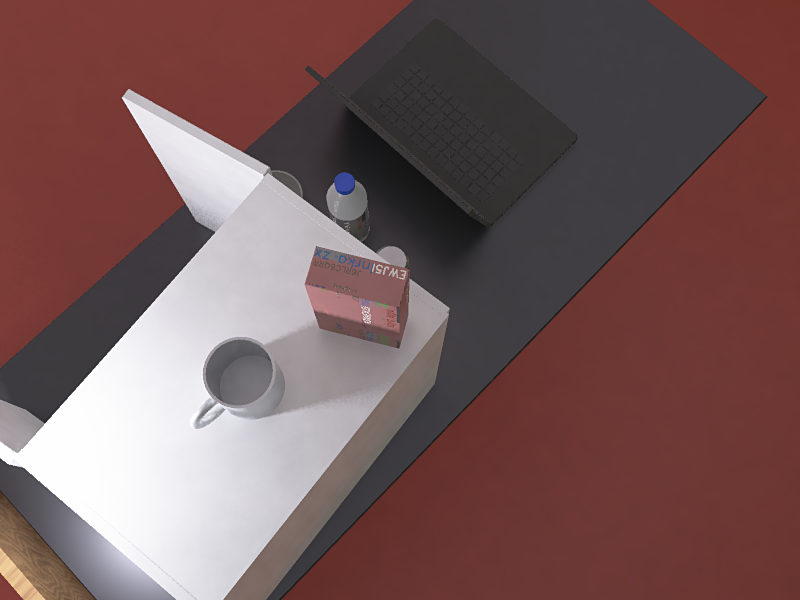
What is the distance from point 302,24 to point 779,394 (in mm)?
1687

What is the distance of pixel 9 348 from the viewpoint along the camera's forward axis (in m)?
2.406

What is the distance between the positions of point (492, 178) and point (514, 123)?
10.9cm

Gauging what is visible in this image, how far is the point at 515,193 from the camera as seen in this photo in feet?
4.964

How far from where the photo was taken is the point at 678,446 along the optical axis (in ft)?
7.669

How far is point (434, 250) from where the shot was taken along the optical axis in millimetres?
1498

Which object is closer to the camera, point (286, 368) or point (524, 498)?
point (286, 368)

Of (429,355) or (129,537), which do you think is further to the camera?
(429,355)

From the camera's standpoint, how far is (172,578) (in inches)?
37.42

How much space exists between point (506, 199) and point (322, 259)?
0.705m

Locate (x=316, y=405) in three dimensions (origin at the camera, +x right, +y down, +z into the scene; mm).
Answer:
(-92, 116, 1000)

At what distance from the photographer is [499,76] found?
5.159ft

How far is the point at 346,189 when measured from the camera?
1321mm

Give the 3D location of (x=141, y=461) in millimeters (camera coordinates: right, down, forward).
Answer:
(-280, 175, 983)

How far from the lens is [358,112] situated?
1342mm

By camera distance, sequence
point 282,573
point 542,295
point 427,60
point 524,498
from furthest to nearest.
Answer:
point 524,498, point 427,60, point 542,295, point 282,573

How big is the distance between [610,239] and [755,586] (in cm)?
121.7
